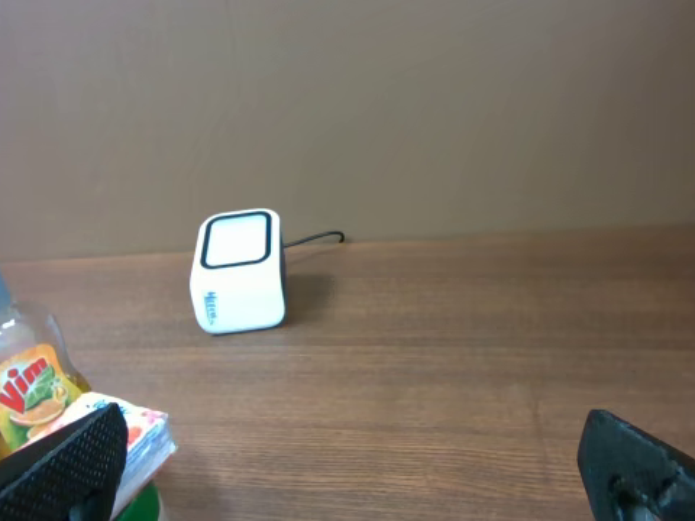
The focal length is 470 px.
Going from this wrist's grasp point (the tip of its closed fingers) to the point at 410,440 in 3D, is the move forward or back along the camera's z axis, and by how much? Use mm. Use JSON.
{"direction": "forward", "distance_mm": 228}

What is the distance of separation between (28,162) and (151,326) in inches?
13.71

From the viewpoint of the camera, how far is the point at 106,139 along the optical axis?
2.043 ft

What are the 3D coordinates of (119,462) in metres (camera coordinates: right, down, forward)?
(-0.045, 0.040, 0.093)

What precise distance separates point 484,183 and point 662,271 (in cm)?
21.6

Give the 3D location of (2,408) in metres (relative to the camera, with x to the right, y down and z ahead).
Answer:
(-0.204, 0.088, 0.277)

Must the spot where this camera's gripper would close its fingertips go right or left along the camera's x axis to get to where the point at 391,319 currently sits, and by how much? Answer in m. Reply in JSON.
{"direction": "right", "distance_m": 0.043}

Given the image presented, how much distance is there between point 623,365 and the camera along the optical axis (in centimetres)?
36.3

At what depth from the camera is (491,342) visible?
0.41 meters

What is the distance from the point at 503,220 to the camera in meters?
0.60

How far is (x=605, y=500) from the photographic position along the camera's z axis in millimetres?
84

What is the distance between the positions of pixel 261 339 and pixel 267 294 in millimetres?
44

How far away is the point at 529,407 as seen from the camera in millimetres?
337

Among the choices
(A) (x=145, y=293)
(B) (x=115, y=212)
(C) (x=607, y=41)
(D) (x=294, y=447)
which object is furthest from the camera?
(B) (x=115, y=212)

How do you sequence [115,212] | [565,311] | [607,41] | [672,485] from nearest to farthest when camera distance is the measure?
1. [672,485]
2. [565,311]
3. [607,41]
4. [115,212]

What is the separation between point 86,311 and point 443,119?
47.6cm

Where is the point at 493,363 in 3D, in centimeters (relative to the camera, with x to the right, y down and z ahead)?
(12.0, 8.5, 38.3)

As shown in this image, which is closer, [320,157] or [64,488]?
[64,488]

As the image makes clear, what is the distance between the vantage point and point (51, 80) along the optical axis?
0.59m

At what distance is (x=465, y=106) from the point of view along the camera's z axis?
0.54 metres

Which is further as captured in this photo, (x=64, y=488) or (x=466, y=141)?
(x=466, y=141)

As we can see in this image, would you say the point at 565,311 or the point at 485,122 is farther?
the point at 485,122

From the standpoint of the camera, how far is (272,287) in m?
0.45

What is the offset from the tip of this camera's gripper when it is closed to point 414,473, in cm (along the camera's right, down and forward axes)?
(4.2, 10.2, 20.4)

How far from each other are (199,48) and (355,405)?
44.7 centimetres

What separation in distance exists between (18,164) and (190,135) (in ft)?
0.87

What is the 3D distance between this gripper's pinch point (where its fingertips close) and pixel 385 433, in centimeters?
25.5
